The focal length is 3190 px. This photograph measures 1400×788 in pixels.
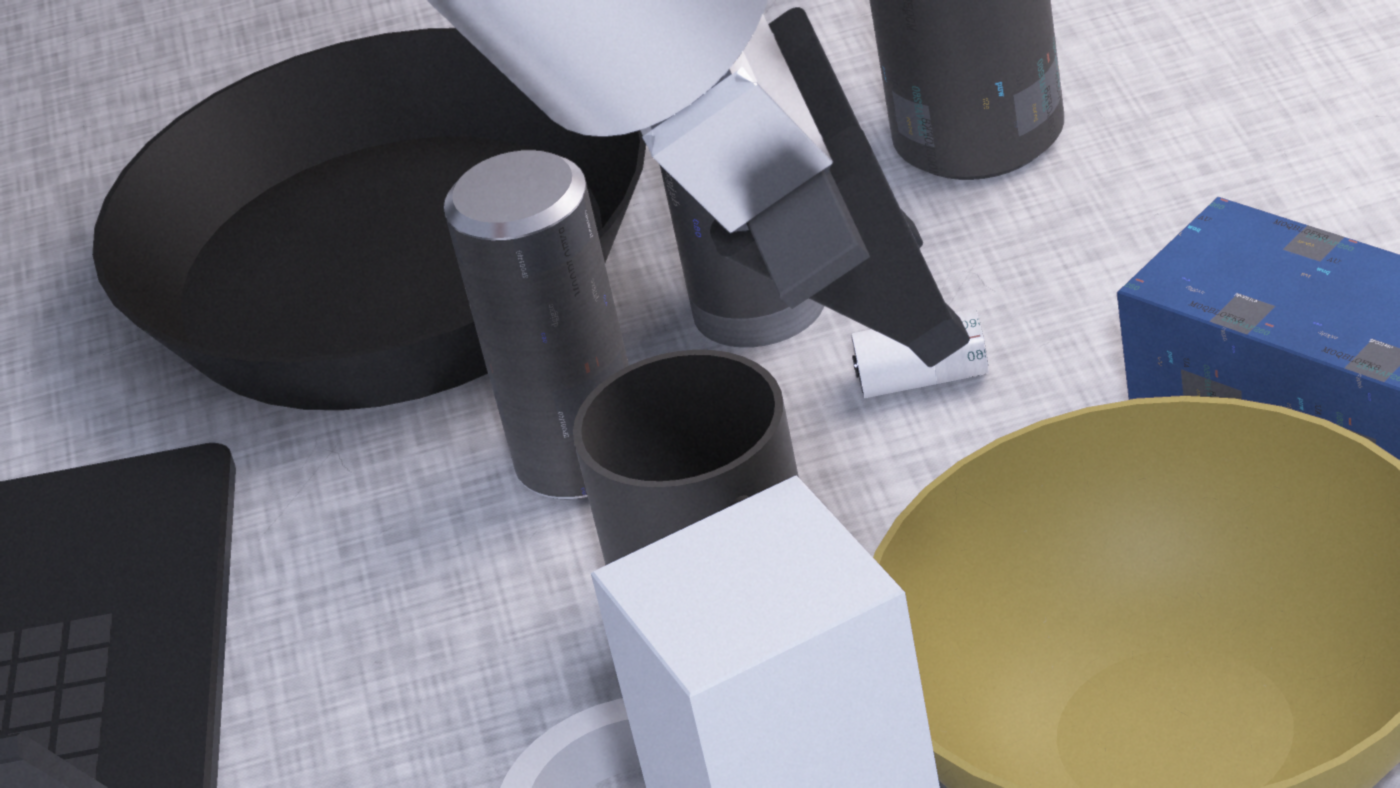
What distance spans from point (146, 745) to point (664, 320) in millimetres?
294

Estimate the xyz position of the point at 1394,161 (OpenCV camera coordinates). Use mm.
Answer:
(286, -96, 1314)

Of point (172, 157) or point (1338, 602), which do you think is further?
point (172, 157)

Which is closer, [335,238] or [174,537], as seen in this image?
[174,537]

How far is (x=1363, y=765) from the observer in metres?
0.974

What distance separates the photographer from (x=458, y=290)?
4.427 ft

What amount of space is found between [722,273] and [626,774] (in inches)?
9.49

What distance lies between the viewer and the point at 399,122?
4.747ft

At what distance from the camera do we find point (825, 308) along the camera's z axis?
4.273 feet

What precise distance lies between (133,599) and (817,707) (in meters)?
0.421

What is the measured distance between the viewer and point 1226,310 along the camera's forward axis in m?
1.140

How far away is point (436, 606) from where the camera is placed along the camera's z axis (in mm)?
1200

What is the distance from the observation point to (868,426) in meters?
1.239

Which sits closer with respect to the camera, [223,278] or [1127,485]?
[1127,485]

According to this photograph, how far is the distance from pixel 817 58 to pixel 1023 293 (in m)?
0.603

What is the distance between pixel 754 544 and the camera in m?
0.893

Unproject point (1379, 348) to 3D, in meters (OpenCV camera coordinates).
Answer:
(0.237, -0.016, 1.109)
